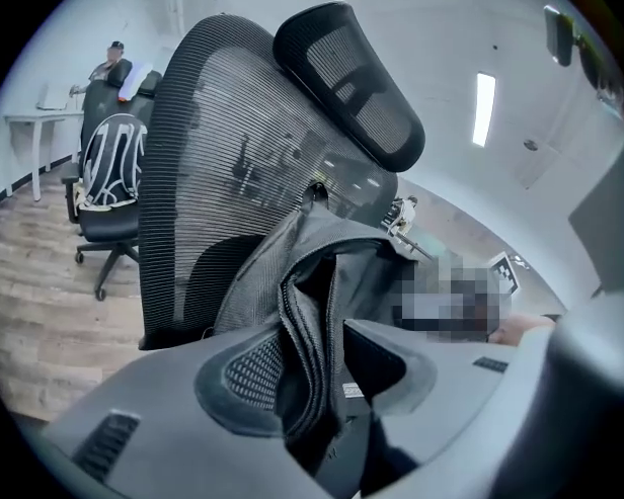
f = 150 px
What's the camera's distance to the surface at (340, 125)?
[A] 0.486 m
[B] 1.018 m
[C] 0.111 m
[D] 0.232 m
D
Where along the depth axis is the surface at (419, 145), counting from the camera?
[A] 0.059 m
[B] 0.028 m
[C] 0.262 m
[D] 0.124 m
C
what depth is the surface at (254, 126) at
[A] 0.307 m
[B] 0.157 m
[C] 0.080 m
B
